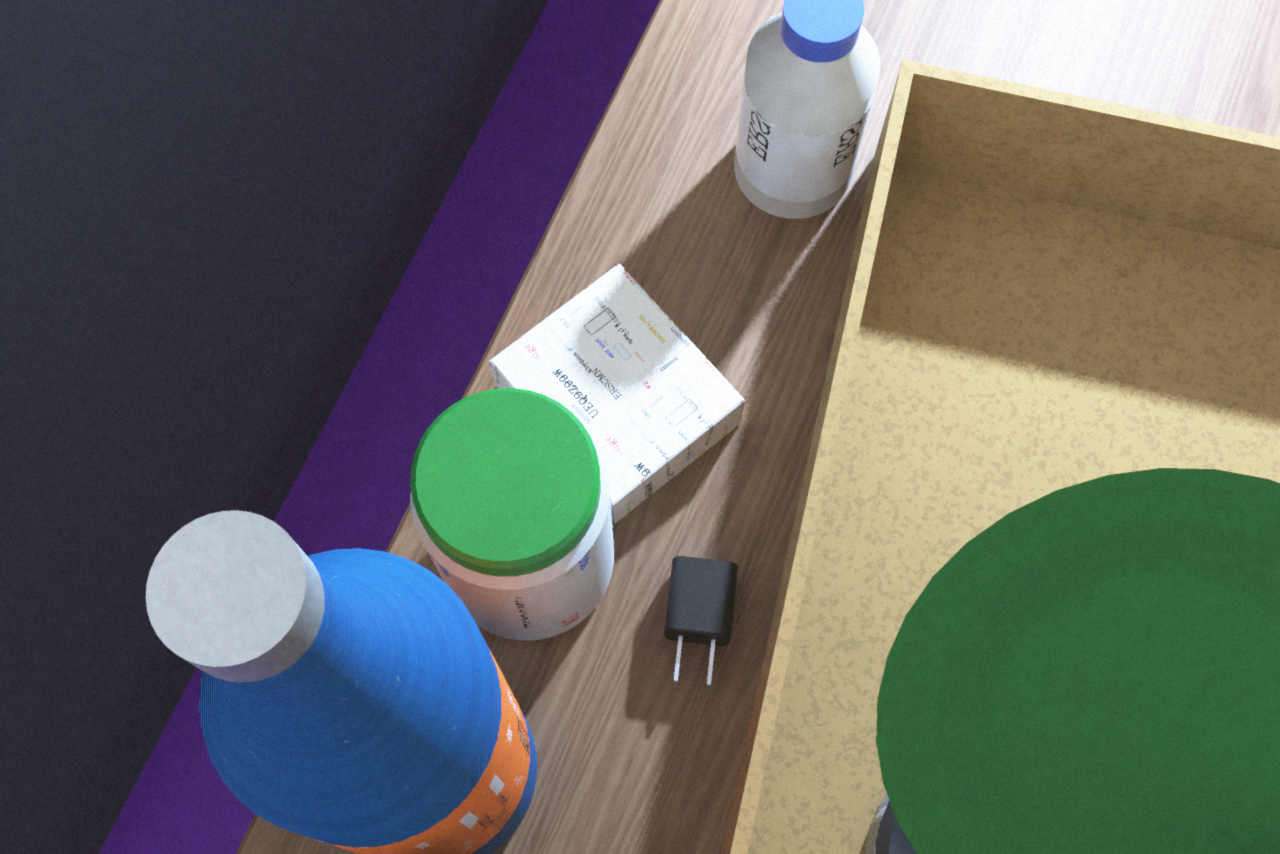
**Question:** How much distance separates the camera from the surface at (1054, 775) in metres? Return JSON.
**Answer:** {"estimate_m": 0.489}

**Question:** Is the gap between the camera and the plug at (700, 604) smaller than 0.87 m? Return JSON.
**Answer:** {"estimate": true}

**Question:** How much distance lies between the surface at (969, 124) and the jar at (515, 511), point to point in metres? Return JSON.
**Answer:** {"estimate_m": 0.263}

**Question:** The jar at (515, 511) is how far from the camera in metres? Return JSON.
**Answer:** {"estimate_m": 0.473}

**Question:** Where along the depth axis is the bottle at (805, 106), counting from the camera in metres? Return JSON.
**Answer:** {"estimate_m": 0.555}

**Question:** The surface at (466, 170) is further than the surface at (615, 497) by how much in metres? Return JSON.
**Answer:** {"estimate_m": 0.945}

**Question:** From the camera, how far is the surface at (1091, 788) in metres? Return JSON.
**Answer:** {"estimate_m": 0.489}

